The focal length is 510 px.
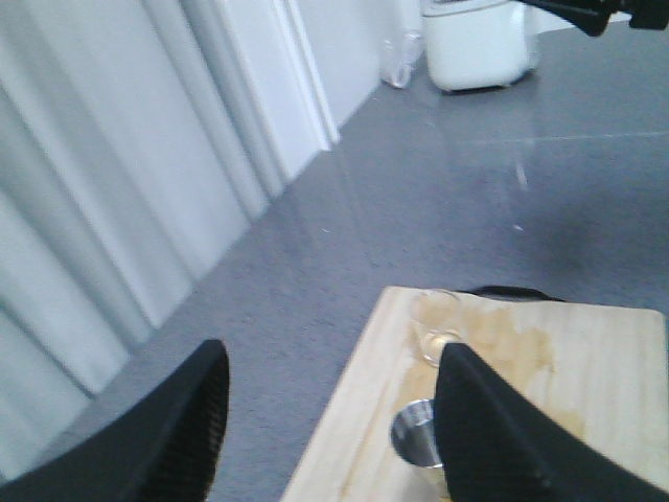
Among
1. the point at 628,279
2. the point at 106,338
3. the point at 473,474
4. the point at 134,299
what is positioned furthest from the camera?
the point at 134,299

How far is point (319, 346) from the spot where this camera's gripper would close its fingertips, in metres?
0.48

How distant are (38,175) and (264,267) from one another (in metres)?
0.31

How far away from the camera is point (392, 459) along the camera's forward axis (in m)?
0.42

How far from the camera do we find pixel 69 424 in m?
0.60

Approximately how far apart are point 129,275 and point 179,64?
0.999ft

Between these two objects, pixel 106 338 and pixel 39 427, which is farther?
pixel 106 338

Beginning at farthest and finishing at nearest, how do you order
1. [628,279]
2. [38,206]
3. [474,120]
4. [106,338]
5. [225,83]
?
[474,120], [225,83], [106,338], [38,206], [628,279]

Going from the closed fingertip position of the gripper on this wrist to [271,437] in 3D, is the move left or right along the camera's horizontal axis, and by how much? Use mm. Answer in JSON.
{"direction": "left", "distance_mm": 61}

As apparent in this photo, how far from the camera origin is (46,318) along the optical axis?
1.944ft

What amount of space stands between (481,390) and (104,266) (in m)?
0.65

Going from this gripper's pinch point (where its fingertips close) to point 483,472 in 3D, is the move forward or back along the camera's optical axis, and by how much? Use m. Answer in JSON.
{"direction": "back", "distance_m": 0.030}

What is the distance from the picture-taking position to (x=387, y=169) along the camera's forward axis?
35.57 inches

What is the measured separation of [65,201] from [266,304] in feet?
0.89

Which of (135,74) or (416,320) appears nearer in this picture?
(416,320)

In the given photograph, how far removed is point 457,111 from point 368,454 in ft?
2.49

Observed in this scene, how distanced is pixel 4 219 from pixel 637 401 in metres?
0.62

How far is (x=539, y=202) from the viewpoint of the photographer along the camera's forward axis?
70.7cm

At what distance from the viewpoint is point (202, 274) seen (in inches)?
31.13

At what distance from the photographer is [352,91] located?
1.17 meters

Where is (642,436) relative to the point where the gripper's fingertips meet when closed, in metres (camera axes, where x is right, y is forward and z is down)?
(0.230, 0.273, 0.122)

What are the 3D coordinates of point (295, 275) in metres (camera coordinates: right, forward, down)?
(-0.056, 0.716, 0.063)

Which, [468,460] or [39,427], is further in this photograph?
[39,427]

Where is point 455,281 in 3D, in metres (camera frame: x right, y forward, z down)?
(0.144, 0.618, 0.062)

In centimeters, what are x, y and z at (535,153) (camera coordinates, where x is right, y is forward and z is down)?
(31.5, 81.5, -12.1)

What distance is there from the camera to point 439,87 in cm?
111.4

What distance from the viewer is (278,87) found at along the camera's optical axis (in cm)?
93.7
